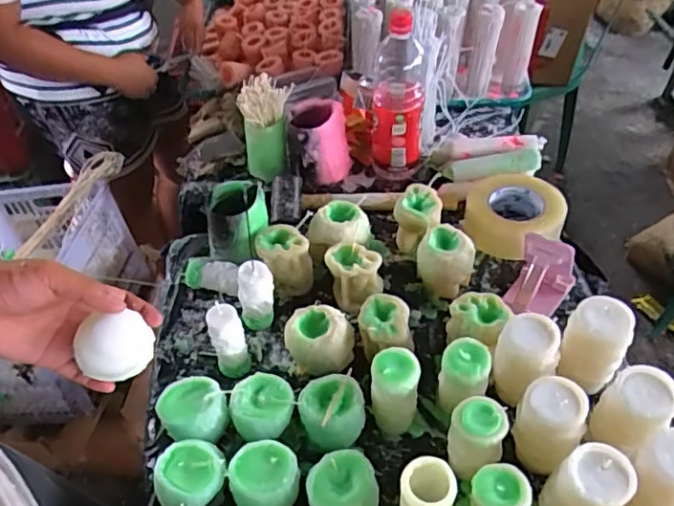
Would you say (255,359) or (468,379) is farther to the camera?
(255,359)

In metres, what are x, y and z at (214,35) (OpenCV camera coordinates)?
(-0.253, -0.441, 1.247)

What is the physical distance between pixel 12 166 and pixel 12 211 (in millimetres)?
548

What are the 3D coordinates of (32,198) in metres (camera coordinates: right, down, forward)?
(-0.598, -0.105, 1.145)

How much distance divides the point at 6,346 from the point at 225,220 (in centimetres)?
35.5

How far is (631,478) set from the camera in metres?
0.51

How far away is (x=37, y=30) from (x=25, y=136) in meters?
0.66

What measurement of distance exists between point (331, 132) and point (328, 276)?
22.8 centimetres

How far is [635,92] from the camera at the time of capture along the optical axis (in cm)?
237.0

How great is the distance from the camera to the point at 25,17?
102.7cm

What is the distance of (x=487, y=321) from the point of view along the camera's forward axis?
0.70 m

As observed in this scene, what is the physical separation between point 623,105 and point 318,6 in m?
1.63

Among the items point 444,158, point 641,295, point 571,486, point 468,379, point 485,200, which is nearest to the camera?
point 571,486

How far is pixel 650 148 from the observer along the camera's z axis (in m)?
2.11

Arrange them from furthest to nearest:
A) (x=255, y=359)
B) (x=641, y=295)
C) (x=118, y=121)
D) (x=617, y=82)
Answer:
(x=617, y=82)
(x=641, y=295)
(x=118, y=121)
(x=255, y=359)

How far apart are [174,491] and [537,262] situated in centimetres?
50.6

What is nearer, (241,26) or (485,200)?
(485,200)

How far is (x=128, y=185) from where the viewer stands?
162.8 centimetres

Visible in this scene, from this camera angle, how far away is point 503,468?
532 mm

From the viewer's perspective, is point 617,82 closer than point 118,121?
No

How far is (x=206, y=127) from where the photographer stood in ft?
3.56

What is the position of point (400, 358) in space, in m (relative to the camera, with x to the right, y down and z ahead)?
(0.066, 0.112, 0.616)

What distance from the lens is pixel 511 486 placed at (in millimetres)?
520
